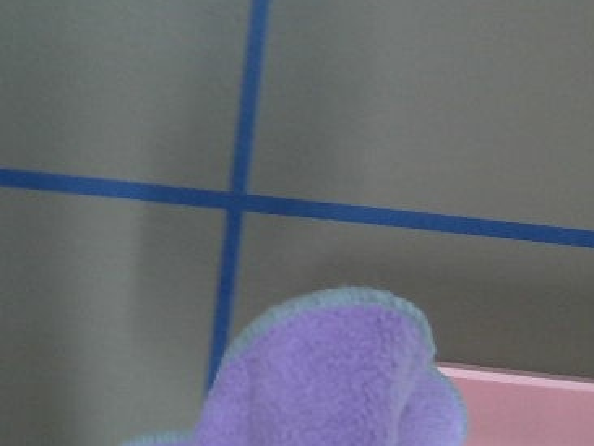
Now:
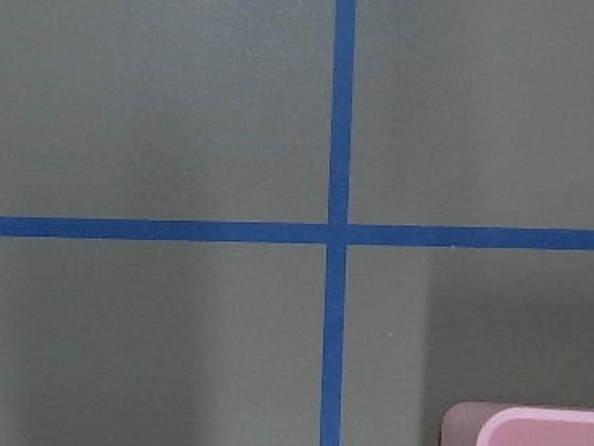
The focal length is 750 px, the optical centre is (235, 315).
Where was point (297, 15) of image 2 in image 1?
out of view
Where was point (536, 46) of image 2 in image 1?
out of view
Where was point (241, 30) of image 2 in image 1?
out of view
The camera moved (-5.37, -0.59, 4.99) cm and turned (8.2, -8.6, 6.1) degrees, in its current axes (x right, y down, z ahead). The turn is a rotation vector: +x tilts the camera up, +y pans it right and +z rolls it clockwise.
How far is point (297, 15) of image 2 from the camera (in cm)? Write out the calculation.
Same point in image 1: out of view, so can't triangulate
Depth ~ 37.4 cm
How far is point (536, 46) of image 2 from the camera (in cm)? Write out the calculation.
Same point in image 1: out of view, so can't triangulate
Depth ~ 36.7 cm
